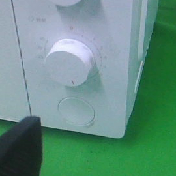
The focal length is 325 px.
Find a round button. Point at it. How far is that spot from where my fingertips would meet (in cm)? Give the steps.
Where the fingertips would meet: at (135, 140), depth ≈ 12.0 cm
Round button: at (77, 111), depth ≈ 30.0 cm
Ahead = object depth - fingertip depth = 30.0 - 12.0 = 18.0 cm
Right of the fingertips ≈ -5.4 cm
Down from the fingertips ≈ 1.9 cm
Total distance = sqrt(ahead^2 + right^2 + down^2) = sqrt(18.0^2 + (-5.4)^2 + 1.9^2) = 18.9 cm
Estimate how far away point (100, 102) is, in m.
0.291
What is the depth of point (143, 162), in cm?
31.3
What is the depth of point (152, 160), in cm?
31.5
